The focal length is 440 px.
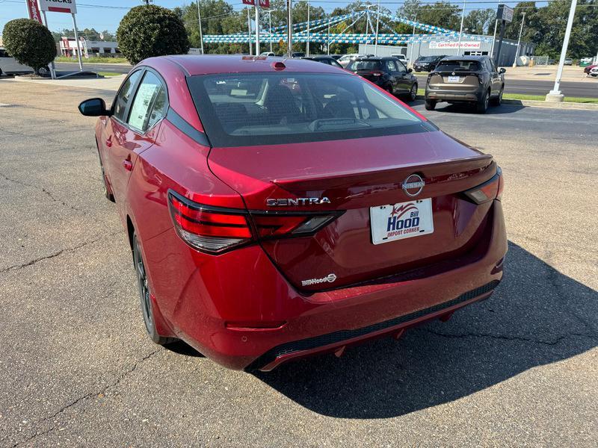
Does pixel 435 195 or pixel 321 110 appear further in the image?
pixel 321 110

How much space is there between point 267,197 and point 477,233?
125cm

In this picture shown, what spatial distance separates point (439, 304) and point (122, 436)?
5.50 feet

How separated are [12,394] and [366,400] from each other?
1878 mm

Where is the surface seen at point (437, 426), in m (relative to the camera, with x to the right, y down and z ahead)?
(0.68, 1.00, 2.18)

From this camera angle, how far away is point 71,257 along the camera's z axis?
12.9 ft

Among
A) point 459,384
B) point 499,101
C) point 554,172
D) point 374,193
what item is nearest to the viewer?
point 374,193

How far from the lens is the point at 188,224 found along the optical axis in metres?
1.85

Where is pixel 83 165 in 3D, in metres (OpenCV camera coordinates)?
(-3.49, -0.95, 7.15)

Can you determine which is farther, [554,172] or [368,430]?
[554,172]

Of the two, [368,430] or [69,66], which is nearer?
[368,430]

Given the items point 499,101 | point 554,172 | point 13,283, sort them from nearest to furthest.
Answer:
point 13,283 → point 554,172 → point 499,101

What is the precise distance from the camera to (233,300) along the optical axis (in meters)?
1.83

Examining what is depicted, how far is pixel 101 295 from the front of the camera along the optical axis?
10.9 feet

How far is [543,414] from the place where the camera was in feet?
7.38

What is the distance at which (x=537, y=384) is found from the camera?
2.46 m

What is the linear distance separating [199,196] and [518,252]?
3.33 metres

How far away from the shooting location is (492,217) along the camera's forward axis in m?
2.43

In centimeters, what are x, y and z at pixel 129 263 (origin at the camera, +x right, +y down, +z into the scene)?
(-146, 34, 382)

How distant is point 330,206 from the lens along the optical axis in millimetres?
1844

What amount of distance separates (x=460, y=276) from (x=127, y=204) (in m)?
2.01

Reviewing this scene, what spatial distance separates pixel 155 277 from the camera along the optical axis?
224 centimetres

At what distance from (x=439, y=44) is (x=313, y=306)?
69.6 metres
